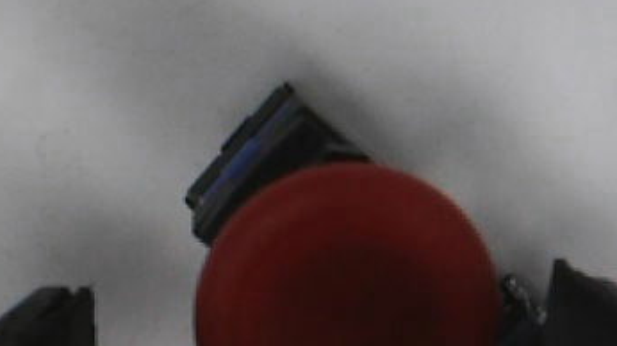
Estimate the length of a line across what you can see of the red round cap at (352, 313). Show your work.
Real span ≈ 3.8 cm
Edge pixels: (197, 313), (498, 313)
Span in the image = 498 - 197 = 301 px
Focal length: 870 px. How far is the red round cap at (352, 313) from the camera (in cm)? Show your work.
Distance from the camera = focal length * real span / span in the image = 870 * 3.8 / 301 = 11.0 cm
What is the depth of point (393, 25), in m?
0.18
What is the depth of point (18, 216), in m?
0.18
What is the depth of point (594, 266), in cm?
19.1
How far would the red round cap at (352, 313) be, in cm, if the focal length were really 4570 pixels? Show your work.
Distance from the camera = focal length * real span / span in the image = 4570 * 3.8 / 301 = 57.7 cm
